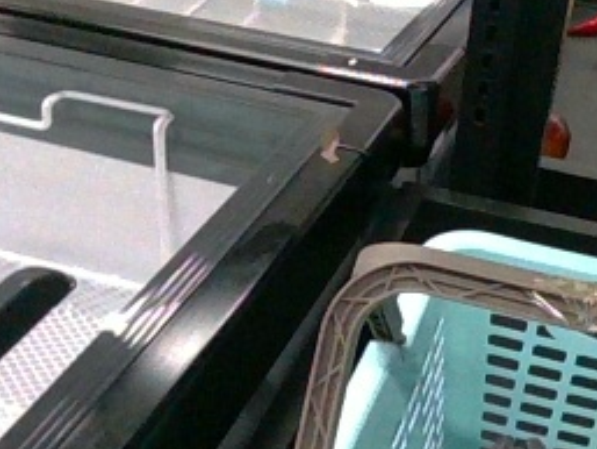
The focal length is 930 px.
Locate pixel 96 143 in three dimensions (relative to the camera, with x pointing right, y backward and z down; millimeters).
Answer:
(-180, -878, -72)

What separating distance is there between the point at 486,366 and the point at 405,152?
29.6 centimetres

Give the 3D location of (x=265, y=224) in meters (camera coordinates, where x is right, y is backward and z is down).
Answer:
(-0.021, -0.643, 0.001)

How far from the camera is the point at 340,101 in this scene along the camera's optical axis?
81.2 cm

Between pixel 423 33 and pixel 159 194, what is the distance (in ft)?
1.013

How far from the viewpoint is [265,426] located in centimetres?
62.0

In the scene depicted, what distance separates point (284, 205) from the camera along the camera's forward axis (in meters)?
0.665

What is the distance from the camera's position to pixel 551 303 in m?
0.318

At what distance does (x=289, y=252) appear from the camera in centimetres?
62.5

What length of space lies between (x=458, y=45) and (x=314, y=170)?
292 millimetres

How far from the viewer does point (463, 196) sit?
0.844 meters

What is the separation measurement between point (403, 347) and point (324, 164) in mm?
270

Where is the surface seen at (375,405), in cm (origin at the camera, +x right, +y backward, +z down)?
(3.7, -44.1, 8.7)

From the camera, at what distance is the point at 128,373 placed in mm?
512

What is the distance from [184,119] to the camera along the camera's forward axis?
847mm

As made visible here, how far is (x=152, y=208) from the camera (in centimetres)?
87.7
